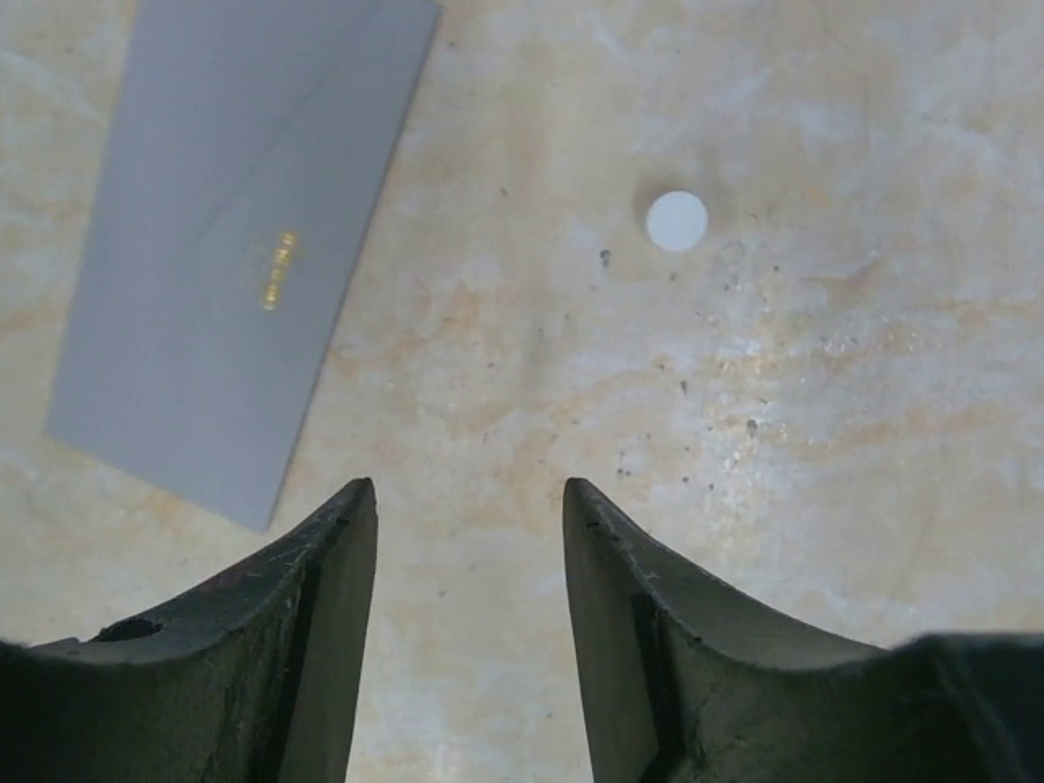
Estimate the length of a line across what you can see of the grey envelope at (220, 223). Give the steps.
Actual size: about 10.9 cm
Opposite edges: (100, 183), (351, 267)
Apparent size = sqrt((351 - 100)^2 + (267 - 183)^2) = 265 px
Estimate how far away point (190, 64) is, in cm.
26.6
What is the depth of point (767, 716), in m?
0.048
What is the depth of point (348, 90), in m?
0.260
